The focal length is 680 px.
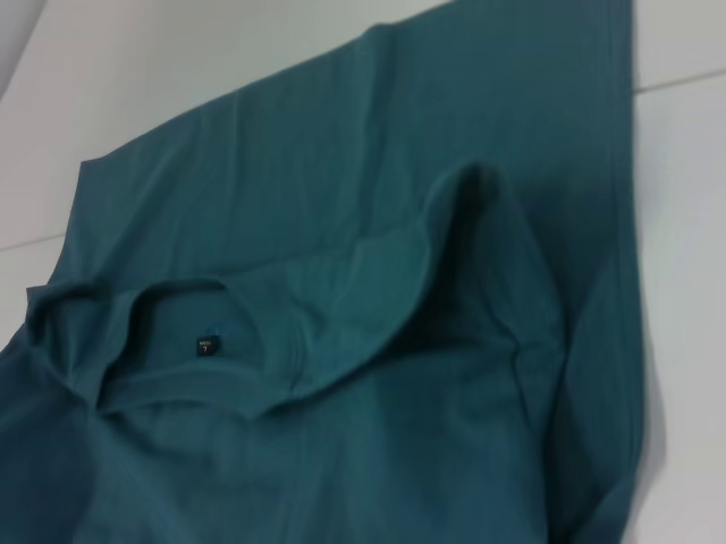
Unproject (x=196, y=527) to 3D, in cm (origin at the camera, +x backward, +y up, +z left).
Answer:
(-40.4, -14.7, 10.1)

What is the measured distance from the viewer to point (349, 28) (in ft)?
1.875

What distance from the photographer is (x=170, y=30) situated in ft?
2.524

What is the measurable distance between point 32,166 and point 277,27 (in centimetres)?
37.8

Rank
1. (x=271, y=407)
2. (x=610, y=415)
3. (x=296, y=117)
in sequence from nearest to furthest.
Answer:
1. (x=610, y=415)
2. (x=271, y=407)
3. (x=296, y=117)

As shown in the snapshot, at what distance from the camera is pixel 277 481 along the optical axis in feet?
1.281

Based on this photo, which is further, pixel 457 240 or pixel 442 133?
pixel 442 133

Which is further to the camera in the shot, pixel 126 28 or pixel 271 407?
pixel 126 28

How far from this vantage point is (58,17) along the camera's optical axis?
1017 mm

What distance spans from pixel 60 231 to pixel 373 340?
45.4 centimetres

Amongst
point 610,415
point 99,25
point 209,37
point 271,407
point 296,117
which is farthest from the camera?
point 99,25

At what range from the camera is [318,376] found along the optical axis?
39.9 centimetres

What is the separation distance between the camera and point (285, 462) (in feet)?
1.291

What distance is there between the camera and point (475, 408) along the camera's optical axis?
1.100 ft

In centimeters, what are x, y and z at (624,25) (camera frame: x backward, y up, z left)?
(-40.5, 14.6, -14.9)

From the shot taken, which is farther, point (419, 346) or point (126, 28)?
point (126, 28)

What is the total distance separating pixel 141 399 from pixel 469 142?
287 millimetres

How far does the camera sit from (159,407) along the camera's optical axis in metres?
0.473

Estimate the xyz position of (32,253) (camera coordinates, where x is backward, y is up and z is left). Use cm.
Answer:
(-71.9, 2.3, 34.9)

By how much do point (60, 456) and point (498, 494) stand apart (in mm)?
351

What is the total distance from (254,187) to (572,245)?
0.869ft

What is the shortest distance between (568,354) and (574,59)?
189 millimetres

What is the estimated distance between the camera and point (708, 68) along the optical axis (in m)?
0.361
